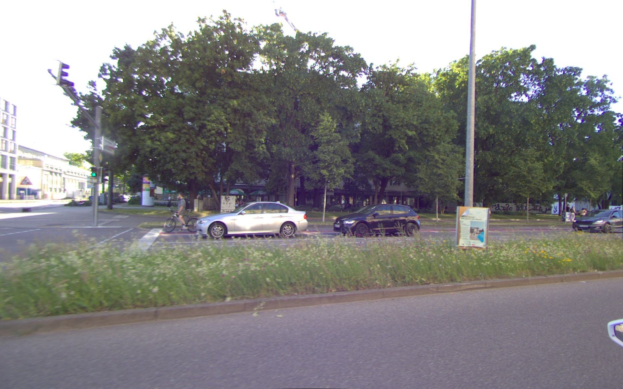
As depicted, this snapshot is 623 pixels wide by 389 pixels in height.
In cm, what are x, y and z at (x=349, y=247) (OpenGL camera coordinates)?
(75, -103, -670)

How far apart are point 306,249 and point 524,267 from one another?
4288 millimetres

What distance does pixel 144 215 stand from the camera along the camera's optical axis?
2346 cm

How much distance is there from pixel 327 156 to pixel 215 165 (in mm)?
9289

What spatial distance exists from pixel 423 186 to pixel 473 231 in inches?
795

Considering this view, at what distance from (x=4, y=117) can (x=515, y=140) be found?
103 metres

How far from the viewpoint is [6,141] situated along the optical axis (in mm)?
75492

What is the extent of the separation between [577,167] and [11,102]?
114641 mm

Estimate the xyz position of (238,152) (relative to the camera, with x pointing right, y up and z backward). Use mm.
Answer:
(-5492, 3096, -23160)

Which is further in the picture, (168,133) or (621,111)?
(621,111)

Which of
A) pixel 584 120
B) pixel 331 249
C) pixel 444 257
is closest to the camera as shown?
pixel 444 257

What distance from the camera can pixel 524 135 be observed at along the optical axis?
101 ft

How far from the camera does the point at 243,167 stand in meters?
23.0

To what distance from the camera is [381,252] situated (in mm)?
5576

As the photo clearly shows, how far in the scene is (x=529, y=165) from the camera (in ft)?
99.4

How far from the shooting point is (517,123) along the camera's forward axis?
3236 centimetres

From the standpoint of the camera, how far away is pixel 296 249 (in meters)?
6.61

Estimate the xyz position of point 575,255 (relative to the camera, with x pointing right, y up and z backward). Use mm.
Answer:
(5839, -1263, -7128)

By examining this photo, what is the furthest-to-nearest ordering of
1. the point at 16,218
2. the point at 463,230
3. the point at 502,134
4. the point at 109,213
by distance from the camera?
the point at 502,134
the point at 109,213
the point at 16,218
the point at 463,230

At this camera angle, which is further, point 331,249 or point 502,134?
point 502,134

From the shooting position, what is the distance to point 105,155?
71.6ft

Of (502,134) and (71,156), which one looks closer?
(502,134)

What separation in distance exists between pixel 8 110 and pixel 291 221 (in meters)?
97.3
